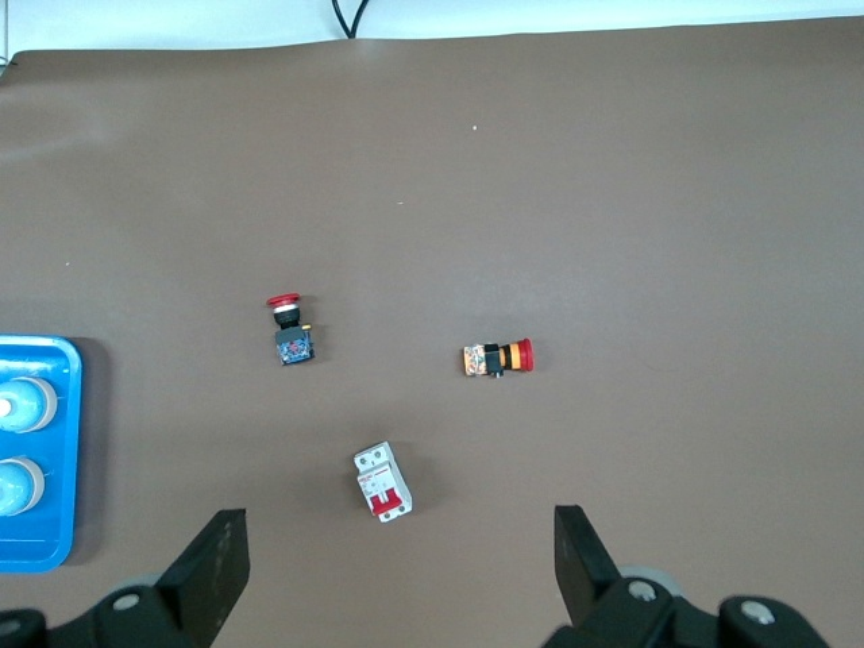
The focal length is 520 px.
the white circuit breaker grip opening: 44 millimetres
depth of the white circuit breaker: 544 millimetres
approx. length of the white circuit breaker: 78 millimetres
